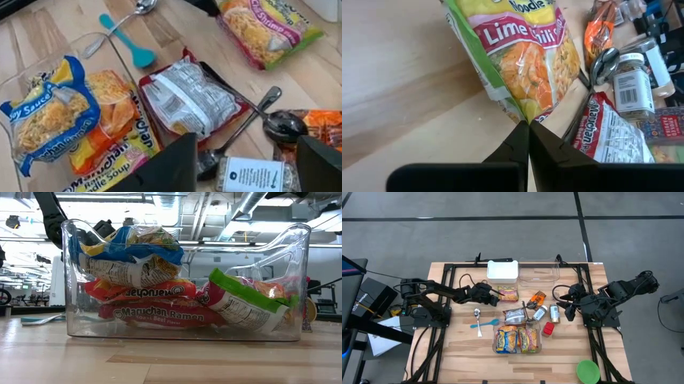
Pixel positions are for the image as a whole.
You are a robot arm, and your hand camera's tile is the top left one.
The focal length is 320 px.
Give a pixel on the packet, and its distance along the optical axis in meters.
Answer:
(270,21), 0.439 meters

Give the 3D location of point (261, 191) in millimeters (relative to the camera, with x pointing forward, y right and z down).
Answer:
(332, 98, 102)

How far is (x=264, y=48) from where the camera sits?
434 millimetres

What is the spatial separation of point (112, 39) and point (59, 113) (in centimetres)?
23.2

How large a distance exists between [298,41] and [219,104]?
5.75 inches

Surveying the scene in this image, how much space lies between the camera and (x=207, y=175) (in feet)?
1.285

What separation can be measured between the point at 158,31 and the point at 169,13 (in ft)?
0.144

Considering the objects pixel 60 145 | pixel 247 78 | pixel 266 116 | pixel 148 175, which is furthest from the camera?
pixel 247 78

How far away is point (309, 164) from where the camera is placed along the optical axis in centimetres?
8.8

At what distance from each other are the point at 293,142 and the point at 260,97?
0.290 feet

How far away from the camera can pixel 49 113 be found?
14.90 inches

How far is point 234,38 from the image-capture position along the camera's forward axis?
46.8 cm

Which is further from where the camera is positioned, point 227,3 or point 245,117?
point 227,3

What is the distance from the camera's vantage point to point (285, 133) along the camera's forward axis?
37.1cm

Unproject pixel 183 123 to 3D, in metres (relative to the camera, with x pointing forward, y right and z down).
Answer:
(0.399, 0.017, 0.033)

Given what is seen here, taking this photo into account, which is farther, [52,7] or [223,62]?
[52,7]

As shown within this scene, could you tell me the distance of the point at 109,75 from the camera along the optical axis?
0.445m

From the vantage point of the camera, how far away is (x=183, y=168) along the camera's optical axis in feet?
0.274
